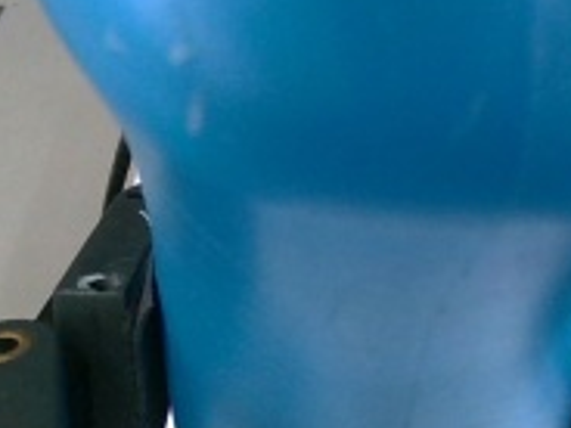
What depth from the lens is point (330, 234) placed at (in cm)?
5.4

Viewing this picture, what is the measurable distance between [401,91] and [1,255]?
1219 mm

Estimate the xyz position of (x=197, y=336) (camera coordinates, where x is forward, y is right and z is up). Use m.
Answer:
(0.070, -0.009, -0.013)

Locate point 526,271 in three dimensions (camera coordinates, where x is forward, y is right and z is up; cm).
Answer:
(5.7, 2.0, -0.5)

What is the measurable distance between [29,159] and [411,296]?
4.412 feet

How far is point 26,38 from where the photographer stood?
1.554 m

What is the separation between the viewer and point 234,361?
0.069 meters

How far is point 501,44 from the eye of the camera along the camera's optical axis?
4.3 cm

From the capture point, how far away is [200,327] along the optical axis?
2.71 inches

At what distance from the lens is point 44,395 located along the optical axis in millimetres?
63

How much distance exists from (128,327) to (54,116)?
139.4 centimetres

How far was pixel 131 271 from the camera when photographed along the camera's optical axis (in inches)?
3.16

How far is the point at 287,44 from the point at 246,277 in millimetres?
24

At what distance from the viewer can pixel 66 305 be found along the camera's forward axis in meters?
0.075

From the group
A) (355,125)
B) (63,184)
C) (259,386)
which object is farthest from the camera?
(63,184)

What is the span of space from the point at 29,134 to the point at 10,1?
524mm

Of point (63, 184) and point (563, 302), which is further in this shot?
point (63, 184)

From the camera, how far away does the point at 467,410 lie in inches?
2.70

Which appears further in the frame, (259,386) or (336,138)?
(259,386)

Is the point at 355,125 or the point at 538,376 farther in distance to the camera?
the point at 538,376

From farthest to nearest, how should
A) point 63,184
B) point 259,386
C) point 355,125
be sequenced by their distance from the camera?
point 63,184 > point 259,386 > point 355,125

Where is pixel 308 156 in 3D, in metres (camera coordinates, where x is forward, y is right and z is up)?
(0.049, 0.002, 0.004)

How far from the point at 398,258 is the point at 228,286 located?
0.017 metres
